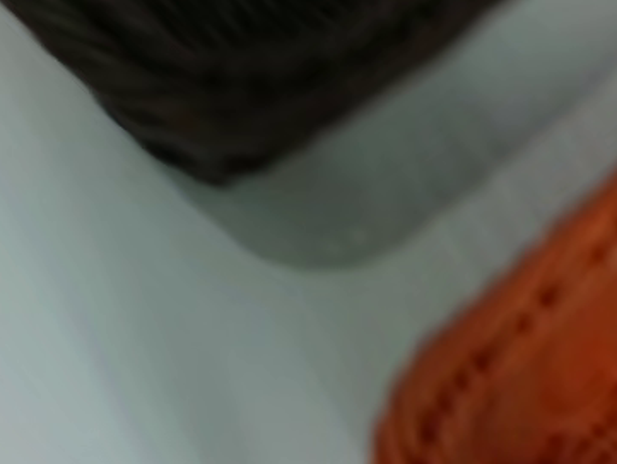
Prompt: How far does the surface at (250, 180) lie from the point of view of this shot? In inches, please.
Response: 11.3 inches

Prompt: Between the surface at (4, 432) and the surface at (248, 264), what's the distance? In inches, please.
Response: 3.0 inches

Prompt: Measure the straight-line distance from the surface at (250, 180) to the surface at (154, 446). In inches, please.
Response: 3.0 inches

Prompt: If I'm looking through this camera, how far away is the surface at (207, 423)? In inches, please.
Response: 10.4 inches

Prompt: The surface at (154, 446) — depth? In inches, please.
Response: 10.3 inches

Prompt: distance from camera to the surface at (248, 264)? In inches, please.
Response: 11.0 inches

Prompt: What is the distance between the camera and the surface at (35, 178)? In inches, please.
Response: 10.8 inches

